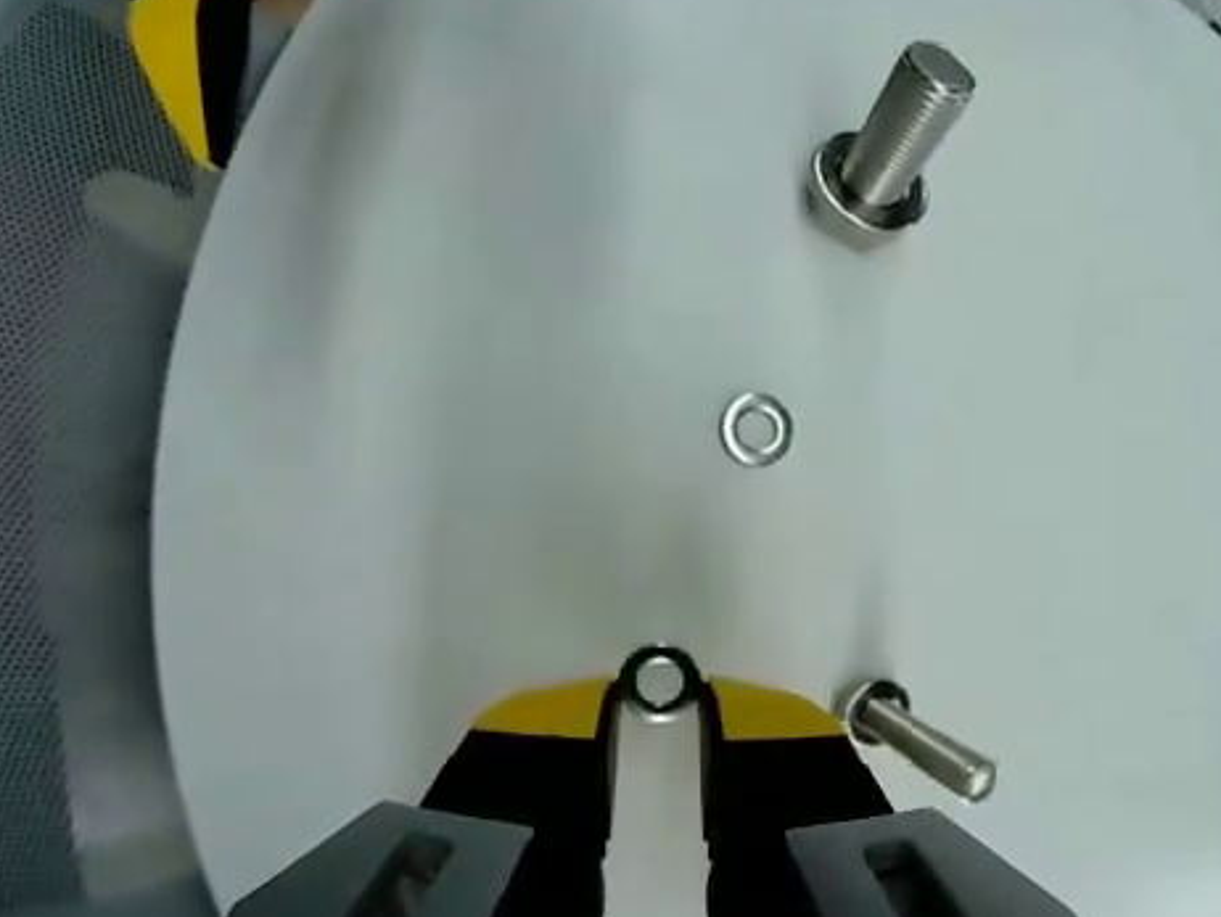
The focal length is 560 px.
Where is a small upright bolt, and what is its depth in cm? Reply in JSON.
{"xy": [923, 746], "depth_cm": 9.7}
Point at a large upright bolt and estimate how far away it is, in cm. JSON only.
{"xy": [897, 136], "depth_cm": 11.2}
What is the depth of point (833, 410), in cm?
14.7
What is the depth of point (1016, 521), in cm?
14.1
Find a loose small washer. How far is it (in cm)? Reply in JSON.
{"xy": [757, 432], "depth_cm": 14.6}
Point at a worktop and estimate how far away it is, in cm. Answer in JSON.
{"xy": [432, 318], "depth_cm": 15.2}
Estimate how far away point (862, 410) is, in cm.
14.7
